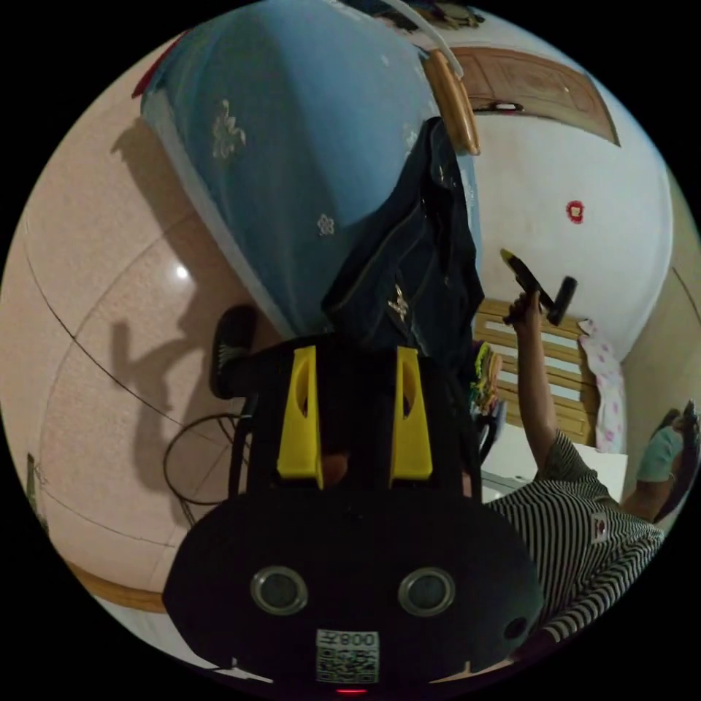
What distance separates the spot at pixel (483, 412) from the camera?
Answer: roughly 1.26 m
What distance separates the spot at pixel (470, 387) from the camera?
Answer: roughly 1.26 m
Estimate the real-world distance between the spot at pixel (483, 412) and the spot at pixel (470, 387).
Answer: roughly 0.23 m
